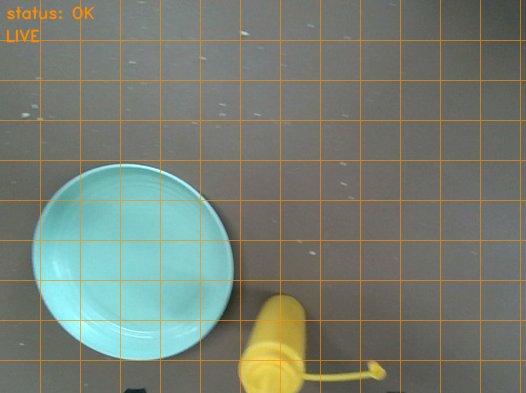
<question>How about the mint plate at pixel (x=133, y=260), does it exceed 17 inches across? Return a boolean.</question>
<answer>False</answer>
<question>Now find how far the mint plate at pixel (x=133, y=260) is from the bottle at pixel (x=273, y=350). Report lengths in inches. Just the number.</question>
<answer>8.2</answer>
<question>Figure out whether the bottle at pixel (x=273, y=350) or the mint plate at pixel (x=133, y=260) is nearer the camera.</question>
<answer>bottle</answer>
